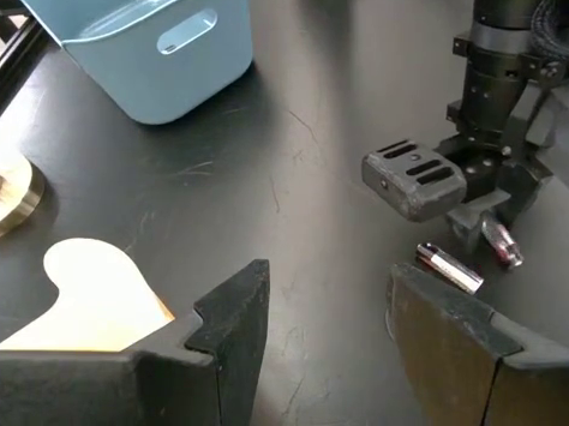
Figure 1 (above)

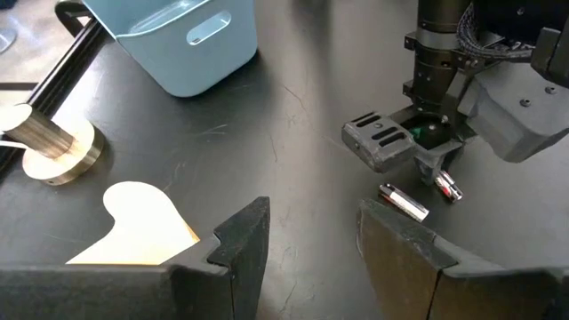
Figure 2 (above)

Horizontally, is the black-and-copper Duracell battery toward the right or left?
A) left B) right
B)
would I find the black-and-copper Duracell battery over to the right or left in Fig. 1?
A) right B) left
A)
